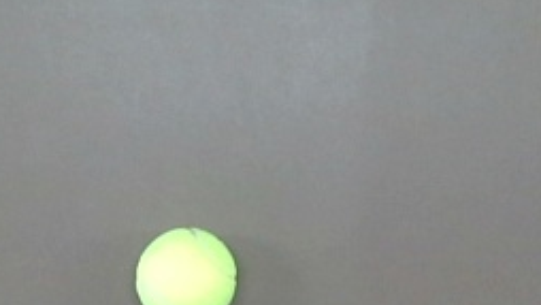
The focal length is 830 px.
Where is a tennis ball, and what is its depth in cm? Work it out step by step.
Location: (188, 269)
Edges: (137, 278), (235, 278)
Size in the image = 235 - 137 = 98 px
Physical size ≈ 6.3 cm
Distance from the camera = focal length · physical size / size in the image = 830 · 6.3 / 98 = 53.4 cm
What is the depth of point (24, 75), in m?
0.561
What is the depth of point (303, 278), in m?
0.575
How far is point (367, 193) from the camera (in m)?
0.567
